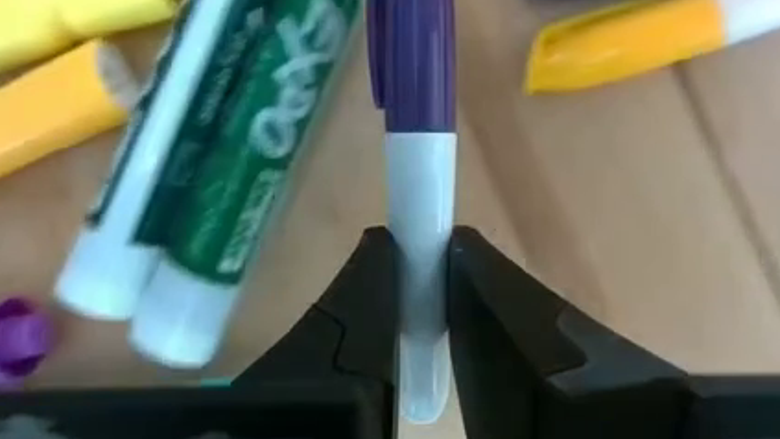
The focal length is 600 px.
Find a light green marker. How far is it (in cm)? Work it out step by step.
Location: (224, 211)
Edges: (244, 76), (315, 107)
Span in the image = √((315 - 244)² + (107 - 76)²) = 77 px
Real span ≈ 1.5 cm
Depth = focal length × real span / span in the image = 600 × 1.5 / 77 = 11.7 cm
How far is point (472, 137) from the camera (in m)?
0.128
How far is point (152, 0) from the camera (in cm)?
12.2
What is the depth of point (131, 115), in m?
0.122
